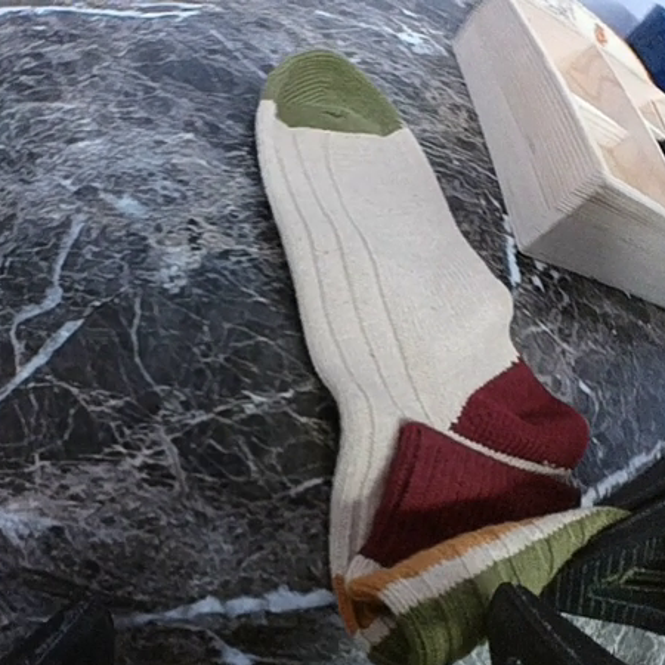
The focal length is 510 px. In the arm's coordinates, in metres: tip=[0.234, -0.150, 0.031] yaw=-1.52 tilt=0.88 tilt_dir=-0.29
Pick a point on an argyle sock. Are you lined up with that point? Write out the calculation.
Argyle sock: at (407, 314)
Going straight down, the gripper lands at: (263, 613)
Error right in the picture ≈ 0.044 m
Error up in the picture ≈ 0.086 m
Picture right, in the arm's axes = (cos(yaw), sin(yaw)) = (cos(-1.52), sin(-1.52)) = (0.051, -0.999)
Picture up, in the arm's axes = (-sin(yaw), cos(yaw)) = (0.999, 0.051)
Move = error right * picture right + error up * picture up = 0.044 * (0.051, -0.999) + 0.086 * (0.999, 0.051) = (0.088, -0.040) m
Target = tip + move = (0.234, -0.150) + (0.088, -0.040) = (0.322, -0.190) m
Length of the move = sqrt(0.088^2 + (-0.040)^2) = 0.097 m
Lined up (within 0.02 m)? 0.097 >= 0.02, so no
